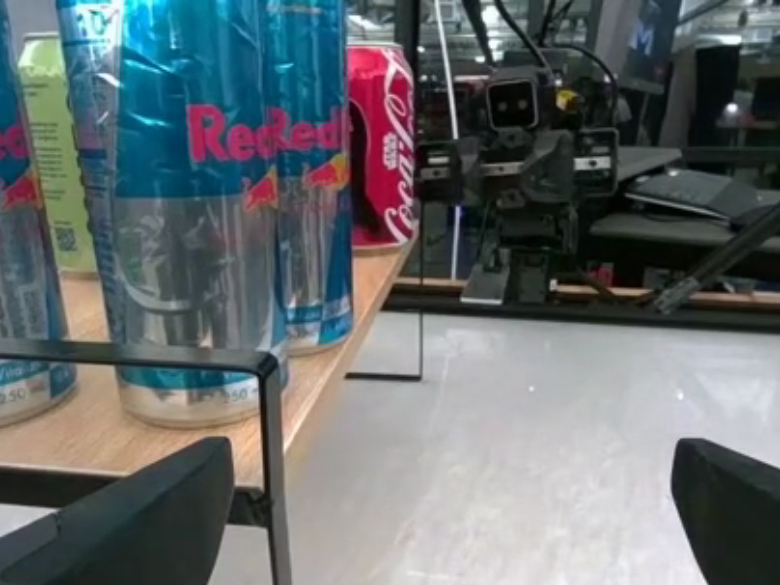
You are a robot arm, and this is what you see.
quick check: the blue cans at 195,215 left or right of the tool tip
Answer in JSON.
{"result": "left"}
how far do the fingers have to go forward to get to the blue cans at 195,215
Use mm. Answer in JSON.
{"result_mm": 62}
